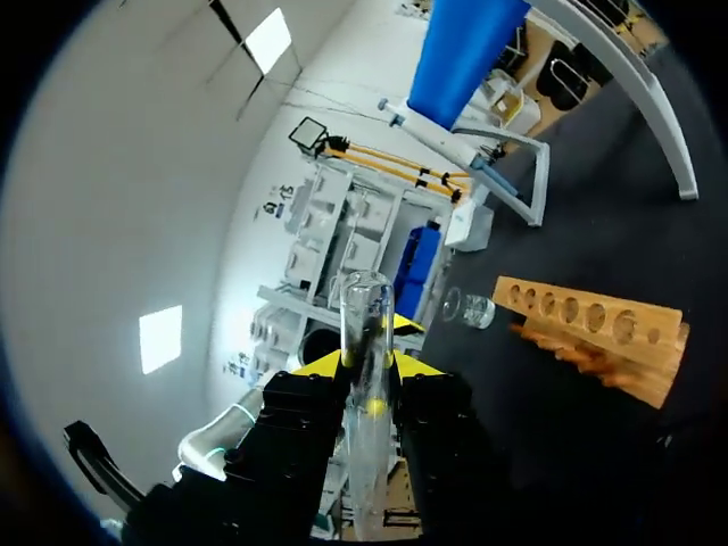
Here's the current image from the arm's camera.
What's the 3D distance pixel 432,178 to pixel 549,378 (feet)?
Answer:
7.0
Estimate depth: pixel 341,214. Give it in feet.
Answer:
7.2
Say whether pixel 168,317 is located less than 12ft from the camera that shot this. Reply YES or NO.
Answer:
YES
